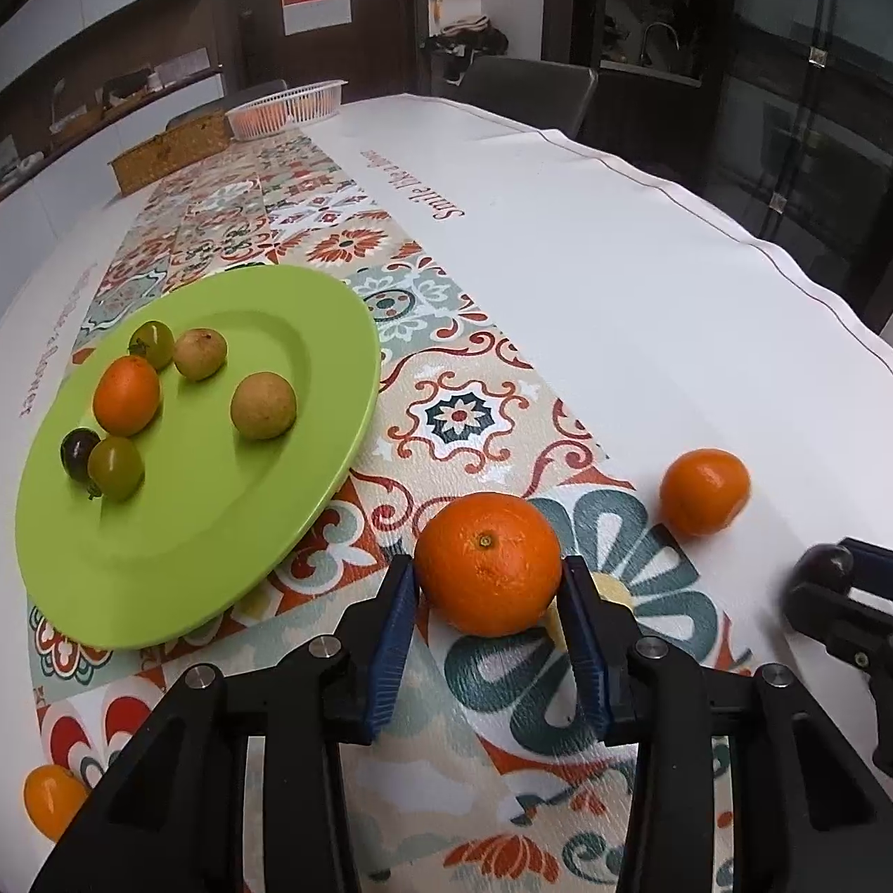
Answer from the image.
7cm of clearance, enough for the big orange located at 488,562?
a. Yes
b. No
a

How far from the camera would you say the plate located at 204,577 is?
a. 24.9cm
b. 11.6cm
b

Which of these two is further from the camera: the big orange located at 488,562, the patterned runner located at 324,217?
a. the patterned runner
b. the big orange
a

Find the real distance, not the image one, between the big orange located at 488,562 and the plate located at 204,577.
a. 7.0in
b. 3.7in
b

